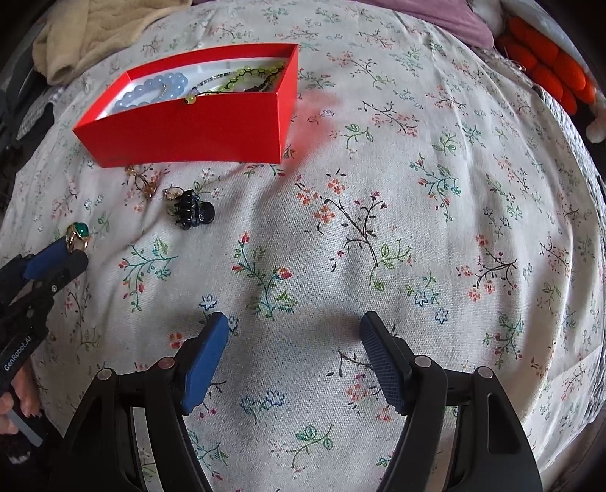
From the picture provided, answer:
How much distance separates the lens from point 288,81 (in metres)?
0.117

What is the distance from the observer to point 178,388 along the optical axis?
0.063 m

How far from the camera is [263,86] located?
0.415 ft

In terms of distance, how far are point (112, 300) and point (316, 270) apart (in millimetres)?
134

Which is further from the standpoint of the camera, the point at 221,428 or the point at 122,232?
the point at 122,232

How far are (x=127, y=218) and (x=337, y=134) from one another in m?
0.169

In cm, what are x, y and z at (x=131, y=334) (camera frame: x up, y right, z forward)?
(-4.8, -10.2, 11.1)

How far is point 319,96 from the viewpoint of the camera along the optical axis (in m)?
0.171

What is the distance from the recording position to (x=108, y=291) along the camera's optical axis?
11.8 cm

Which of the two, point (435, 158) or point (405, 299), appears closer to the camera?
point (405, 299)

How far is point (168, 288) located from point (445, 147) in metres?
0.238

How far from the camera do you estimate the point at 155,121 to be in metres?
0.111

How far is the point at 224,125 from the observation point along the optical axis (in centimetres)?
11.8

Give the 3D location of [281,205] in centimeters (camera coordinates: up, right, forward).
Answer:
(3.0, -0.9, 13.5)

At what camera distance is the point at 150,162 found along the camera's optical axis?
0.496 ft

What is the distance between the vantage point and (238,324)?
11.8 centimetres

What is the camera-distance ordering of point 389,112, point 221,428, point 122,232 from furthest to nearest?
point 389,112 → point 122,232 → point 221,428

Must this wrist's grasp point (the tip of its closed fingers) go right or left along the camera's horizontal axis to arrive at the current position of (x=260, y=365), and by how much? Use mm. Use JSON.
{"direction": "left", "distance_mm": 19}

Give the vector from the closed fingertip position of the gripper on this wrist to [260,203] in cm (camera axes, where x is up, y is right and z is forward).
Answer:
(6.8, -2.3, 0.9)

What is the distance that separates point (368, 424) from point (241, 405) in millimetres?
68

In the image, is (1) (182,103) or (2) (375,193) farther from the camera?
(2) (375,193)

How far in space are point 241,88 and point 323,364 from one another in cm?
18.3

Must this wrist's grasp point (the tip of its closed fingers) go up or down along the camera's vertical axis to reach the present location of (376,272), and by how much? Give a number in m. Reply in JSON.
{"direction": "up", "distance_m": 0.027}

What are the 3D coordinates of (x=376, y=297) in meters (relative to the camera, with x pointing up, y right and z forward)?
(-0.022, 0.043, 0.120)

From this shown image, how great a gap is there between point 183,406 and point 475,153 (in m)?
0.272

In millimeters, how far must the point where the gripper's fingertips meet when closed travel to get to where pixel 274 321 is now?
18

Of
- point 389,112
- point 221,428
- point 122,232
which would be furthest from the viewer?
point 389,112
